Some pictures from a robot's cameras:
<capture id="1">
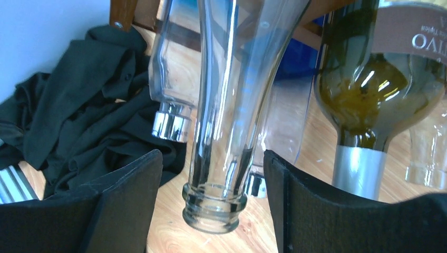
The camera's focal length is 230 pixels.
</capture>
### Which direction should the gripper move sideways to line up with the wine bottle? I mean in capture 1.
right

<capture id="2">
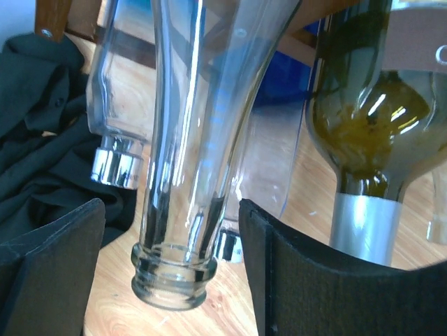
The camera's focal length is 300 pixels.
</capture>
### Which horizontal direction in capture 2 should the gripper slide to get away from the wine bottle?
left

